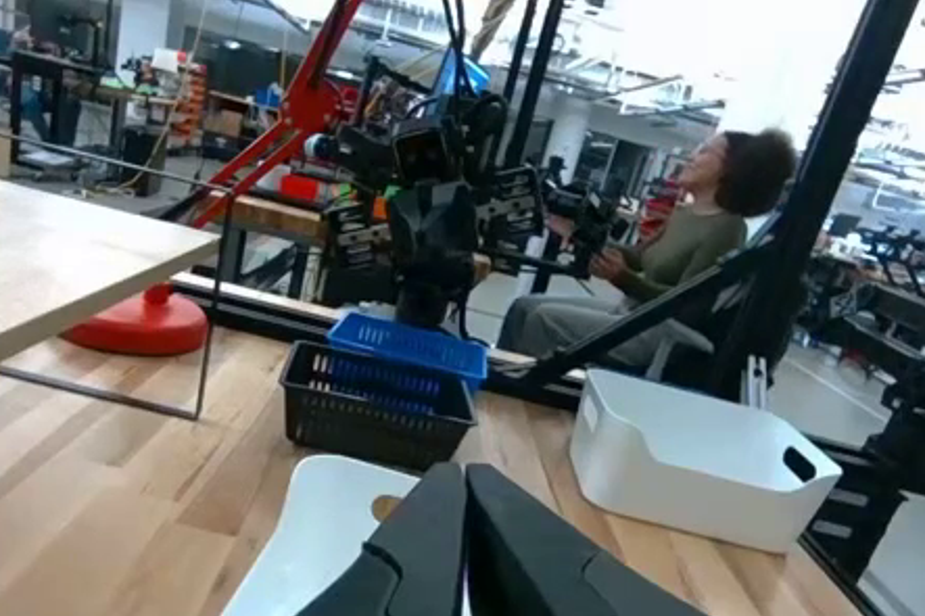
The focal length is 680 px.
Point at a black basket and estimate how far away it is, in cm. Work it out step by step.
Location: (376, 408)
Opposite edges: (284, 388), (467, 429)
Span in pixels = sqrt((467 - 284)^2 + (429 - 388)^2) = 188 px
Actual span: about 14.8 cm
Depth = focal length * actual span / span in pixels = 680 * 14.8 / 188 = 53.5 cm
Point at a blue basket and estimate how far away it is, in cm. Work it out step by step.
Location: (456, 360)
Opposite edges: (338, 323), (485, 370)
Span in pixels = sqrt((485 - 338)^2 + (370 - 323)^2) = 154 px
Actual span: about 16.2 cm
Depth = focal length * actual span / span in pixels = 680 * 16.2 / 154 = 71.5 cm
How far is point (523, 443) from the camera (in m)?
0.666
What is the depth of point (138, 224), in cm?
45.6
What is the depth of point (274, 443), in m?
0.541
